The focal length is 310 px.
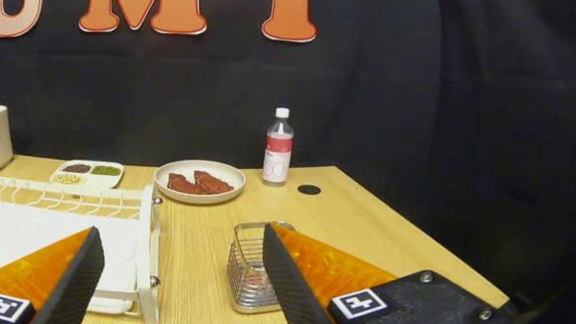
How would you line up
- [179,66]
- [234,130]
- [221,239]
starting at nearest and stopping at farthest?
1. [221,239]
2. [179,66]
3. [234,130]

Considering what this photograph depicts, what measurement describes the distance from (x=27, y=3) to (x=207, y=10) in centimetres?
53.0

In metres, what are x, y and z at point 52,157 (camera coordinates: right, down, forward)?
(-0.651, 0.013, 0.701)

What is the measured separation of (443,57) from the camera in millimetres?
851

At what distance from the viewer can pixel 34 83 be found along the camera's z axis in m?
0.615

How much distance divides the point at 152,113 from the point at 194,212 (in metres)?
0.367

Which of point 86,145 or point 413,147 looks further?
point 413,147

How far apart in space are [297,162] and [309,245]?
764mm

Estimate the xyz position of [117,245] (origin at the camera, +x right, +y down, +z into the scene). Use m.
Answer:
(-0.226, 0.147, 0.386)

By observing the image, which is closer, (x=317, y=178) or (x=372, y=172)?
(x=317, y=178)

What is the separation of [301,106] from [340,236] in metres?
0.453

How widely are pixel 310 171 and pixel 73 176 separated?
23.17 inches

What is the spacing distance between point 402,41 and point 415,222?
652 millimetres

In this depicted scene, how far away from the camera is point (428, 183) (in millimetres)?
962

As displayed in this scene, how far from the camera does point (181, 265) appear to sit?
39.1 cm

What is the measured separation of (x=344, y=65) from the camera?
0.839m

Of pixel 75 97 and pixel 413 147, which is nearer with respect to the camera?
pixel 75 97

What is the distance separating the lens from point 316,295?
0.332ft

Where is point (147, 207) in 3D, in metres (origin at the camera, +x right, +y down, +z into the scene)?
(-0.144, 0.060, 0.306)

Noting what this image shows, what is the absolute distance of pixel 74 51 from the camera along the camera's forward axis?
0.619 metres

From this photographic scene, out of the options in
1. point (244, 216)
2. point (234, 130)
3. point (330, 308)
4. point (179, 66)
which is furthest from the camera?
point (234, 130)

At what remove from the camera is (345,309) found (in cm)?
8.5

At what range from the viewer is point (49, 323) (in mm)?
63
